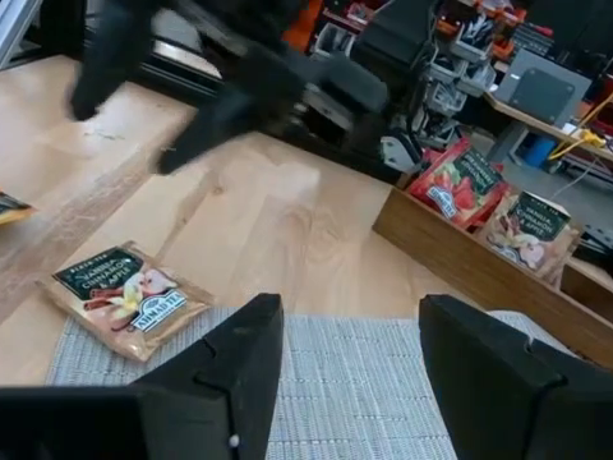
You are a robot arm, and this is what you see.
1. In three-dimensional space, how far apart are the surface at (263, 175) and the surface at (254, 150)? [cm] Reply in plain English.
The distance separating the surface at (263, 175) and the surface at (254, 150) is roughly 5.1 cm.
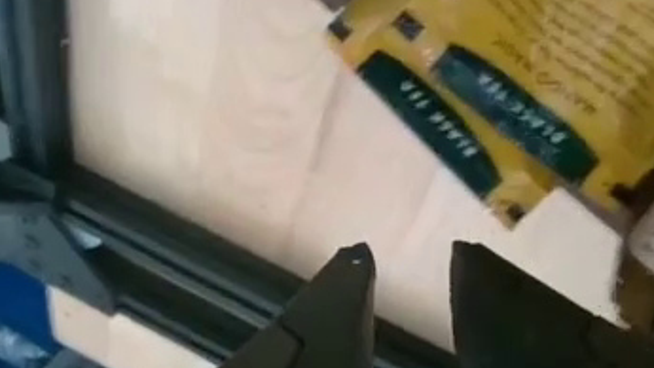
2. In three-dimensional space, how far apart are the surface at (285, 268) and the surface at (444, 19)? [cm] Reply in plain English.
The distance separating the surface at (285, 268) and the surface at (444, 19) is roughly 18.9 cm.
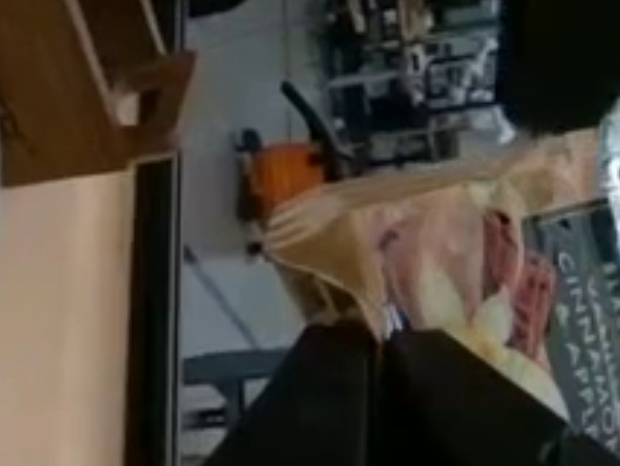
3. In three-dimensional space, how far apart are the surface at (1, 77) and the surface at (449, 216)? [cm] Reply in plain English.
The distance separating the surface at (1, 77) and the surface at (449, 216) is roughly 21.4 cm.
